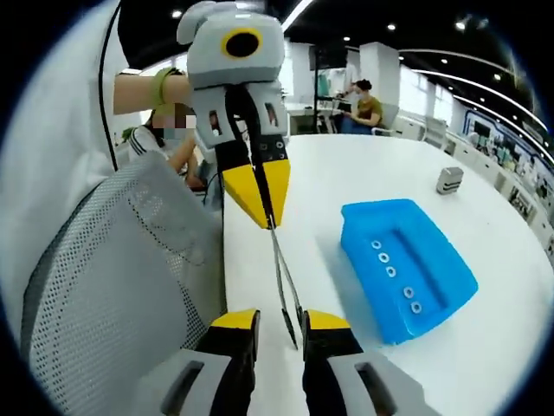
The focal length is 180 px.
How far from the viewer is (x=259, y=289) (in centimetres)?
19.0

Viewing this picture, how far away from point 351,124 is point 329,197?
5.694 ft

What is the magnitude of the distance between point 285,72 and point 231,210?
418.0 cm

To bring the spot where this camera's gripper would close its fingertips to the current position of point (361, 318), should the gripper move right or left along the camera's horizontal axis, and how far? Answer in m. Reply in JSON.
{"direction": "right", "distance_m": 0.079}

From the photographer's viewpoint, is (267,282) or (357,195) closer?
(267,282)

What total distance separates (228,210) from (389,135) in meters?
2.075

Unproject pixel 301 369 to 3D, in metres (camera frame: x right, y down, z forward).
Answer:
(0.020, 0.130, 0.121)

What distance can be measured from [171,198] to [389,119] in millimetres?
2252

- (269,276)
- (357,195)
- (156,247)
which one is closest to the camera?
(156,247)

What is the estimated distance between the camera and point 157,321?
0.124 metres

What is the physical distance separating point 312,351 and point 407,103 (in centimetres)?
556.1

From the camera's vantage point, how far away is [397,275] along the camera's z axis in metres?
0.181

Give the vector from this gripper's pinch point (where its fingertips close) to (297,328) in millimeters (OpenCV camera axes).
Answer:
(13, 40, 28)

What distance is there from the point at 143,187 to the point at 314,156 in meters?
0.435

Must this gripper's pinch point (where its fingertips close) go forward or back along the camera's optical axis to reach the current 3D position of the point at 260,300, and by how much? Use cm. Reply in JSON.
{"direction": "forward", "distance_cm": 5.4}

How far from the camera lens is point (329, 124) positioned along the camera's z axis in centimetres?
200.8

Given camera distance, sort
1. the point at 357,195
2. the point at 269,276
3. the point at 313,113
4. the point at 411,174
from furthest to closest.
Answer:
the point at 313,113 > the point at 411,174 > the point at 357,195 > the point at 269,276

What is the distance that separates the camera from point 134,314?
0.105m

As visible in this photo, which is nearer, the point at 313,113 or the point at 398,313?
the point at 398,313

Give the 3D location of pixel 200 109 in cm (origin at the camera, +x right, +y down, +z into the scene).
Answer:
(-6.2, -8.8, 11.5)

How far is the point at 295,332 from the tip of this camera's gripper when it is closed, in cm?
5.1

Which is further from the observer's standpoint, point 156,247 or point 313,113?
point 313,113

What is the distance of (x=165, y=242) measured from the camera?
0.580 ft

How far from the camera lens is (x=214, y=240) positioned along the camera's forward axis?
0.255 metres

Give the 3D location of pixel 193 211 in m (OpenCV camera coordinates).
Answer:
(-0.120, -0.014, 0.236)

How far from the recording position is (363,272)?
7.00 inches

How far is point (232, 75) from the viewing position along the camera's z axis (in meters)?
0.112
